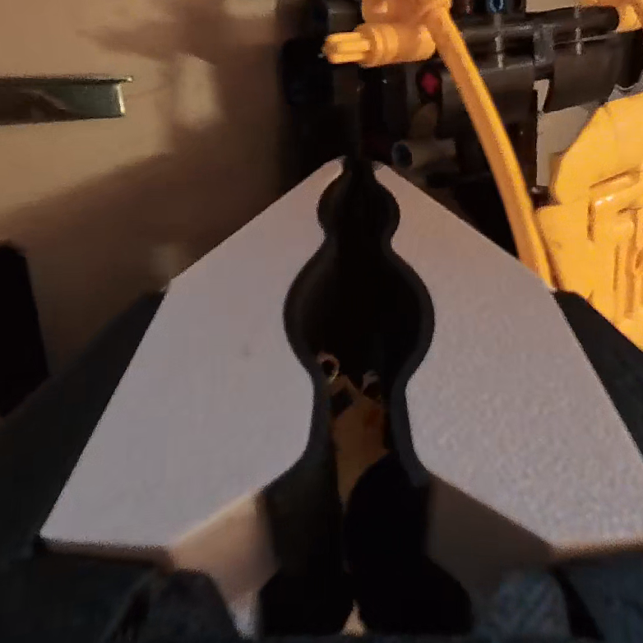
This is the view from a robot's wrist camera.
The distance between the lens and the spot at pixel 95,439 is 78 millimeters.
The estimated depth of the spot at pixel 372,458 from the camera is 142 millimeters.
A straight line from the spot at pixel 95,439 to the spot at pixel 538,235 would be 83 millimeters long.
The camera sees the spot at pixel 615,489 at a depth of 69 millimeters.
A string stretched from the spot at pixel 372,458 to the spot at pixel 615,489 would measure 76 millimeters.
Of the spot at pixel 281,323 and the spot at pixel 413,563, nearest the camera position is the spot at pixel 281,323.
